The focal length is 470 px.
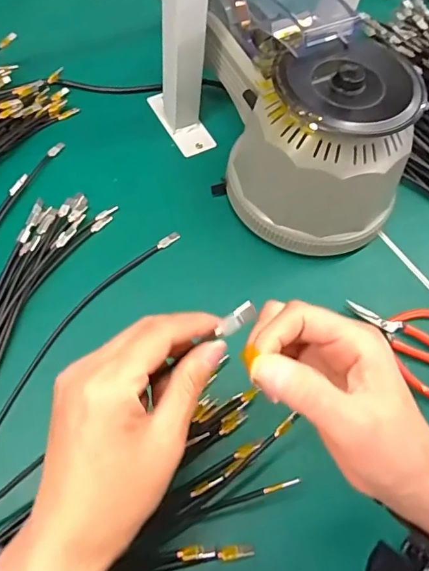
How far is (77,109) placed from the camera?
1.665ft

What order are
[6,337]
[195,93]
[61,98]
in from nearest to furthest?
1. [6,337]
2. [195,93]
3. [61,98]

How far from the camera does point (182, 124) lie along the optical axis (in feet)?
1.588

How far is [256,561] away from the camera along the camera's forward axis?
1.342ft

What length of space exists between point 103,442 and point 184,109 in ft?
1.188

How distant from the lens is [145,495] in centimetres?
22.6

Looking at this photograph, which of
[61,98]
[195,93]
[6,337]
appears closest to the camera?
[6,337]

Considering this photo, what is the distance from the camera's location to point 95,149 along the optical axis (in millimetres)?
485

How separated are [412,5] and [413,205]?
33.6 centimetres

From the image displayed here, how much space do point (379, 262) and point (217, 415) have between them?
213 millimetres

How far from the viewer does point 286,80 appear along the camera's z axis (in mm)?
347

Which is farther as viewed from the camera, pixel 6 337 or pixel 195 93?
pixel 195 93

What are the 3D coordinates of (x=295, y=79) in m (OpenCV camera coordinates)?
(0.063, -0.163, 0.350)

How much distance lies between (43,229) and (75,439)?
266 millimetres

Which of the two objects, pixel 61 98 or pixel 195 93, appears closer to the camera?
pixel 195 93

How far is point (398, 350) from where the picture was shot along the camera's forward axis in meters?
0.410

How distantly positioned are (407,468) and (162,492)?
0.114 m

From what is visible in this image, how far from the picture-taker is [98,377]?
0.217 m

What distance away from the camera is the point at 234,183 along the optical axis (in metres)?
0.440

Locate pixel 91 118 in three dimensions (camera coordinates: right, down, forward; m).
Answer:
(-0.139, -0.191, 0.504)

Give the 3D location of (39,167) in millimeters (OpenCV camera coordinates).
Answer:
(-181, -125, 468)

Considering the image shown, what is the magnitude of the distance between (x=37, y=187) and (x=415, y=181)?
390mm
